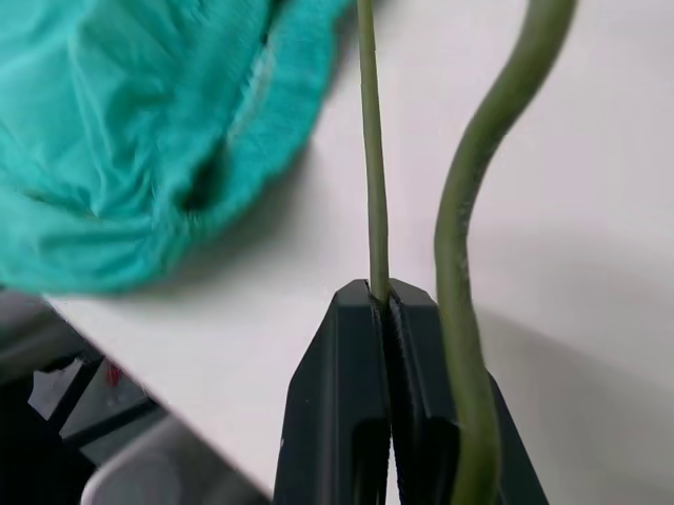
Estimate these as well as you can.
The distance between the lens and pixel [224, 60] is 17 cm.
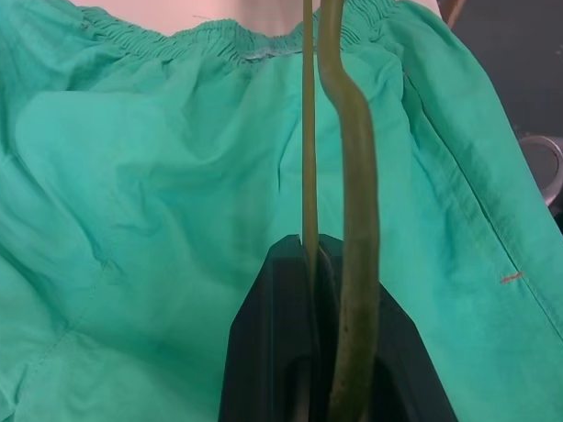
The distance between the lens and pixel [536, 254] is 15 cm.
